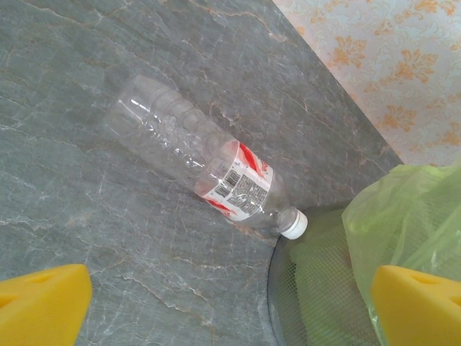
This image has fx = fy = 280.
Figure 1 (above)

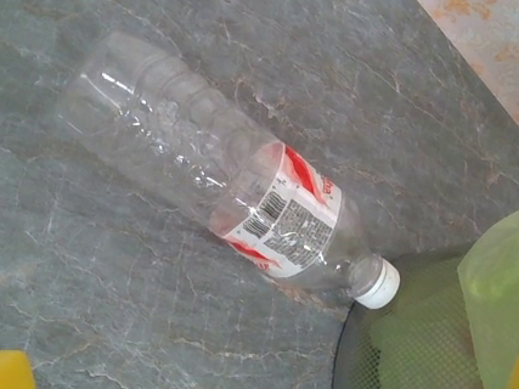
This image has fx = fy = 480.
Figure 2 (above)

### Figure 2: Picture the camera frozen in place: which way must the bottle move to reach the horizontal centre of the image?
right

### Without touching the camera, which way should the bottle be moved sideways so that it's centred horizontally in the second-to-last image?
right

